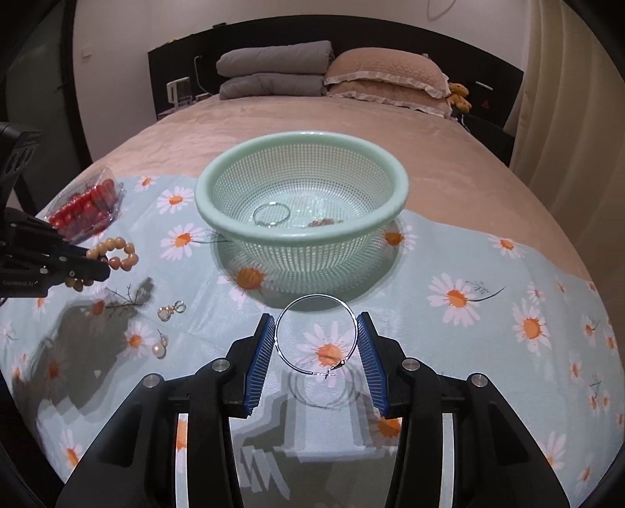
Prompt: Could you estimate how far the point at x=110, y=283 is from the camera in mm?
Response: 207 mm

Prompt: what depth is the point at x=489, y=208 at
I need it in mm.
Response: 329 mm

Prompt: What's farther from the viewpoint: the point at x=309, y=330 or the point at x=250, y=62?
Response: the point at x=250, y=62

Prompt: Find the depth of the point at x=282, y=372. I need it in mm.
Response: 167 mm

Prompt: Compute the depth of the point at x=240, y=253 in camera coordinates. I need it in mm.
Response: 244 mm

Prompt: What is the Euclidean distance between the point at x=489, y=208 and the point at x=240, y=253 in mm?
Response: 402 mm

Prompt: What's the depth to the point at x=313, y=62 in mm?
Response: 930 mm

